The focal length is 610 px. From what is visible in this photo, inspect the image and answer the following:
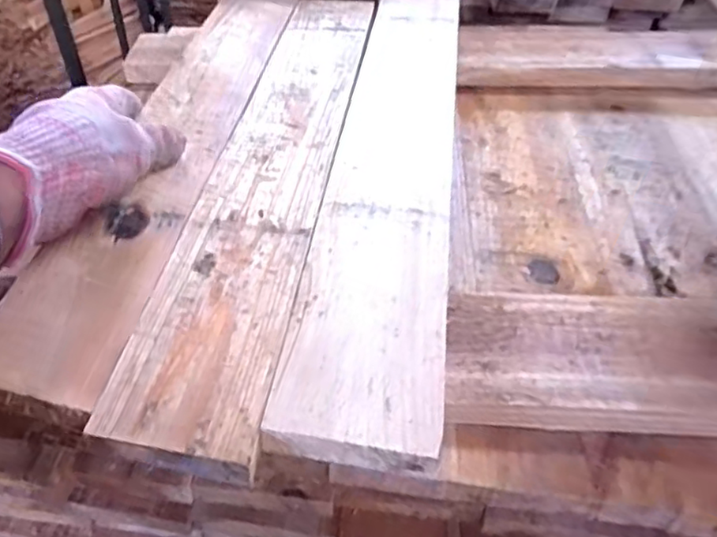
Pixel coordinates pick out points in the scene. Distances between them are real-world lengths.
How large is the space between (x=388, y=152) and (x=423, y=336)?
0.517 feet

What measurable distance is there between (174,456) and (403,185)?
214 millimetres

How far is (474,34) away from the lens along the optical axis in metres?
0.595

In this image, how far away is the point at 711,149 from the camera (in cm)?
48.3

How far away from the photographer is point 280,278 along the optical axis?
1.012ft

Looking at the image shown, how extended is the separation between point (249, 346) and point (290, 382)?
0.090ft

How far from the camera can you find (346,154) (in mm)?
398

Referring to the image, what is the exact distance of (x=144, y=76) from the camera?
1.775ft

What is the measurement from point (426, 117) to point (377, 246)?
150mm

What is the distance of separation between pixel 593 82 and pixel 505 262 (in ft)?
0.798

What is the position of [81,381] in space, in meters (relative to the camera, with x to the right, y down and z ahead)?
(-0.123, 0.050, 0.252)

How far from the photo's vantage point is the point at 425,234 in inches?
13.50

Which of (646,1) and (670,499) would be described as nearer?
(670,499)

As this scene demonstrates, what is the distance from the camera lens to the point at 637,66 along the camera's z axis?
0.548 m

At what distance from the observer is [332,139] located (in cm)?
41.3

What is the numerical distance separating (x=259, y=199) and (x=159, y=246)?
66mm

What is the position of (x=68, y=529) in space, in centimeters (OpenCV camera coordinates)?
(-19.0, 17.1, 36.6)

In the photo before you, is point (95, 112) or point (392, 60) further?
point (392, 60)

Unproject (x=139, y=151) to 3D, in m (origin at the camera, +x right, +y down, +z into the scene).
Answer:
(-0.126, -0.067, 0.336)

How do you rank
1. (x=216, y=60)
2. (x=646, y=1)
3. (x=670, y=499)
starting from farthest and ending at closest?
(x=646, y=1), (x=216, y=60), (x=670, y=499)

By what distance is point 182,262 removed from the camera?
31.5cm

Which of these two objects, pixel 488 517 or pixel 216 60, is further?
pixel 216 60

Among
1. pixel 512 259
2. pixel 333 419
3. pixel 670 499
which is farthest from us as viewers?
pixel 512 259
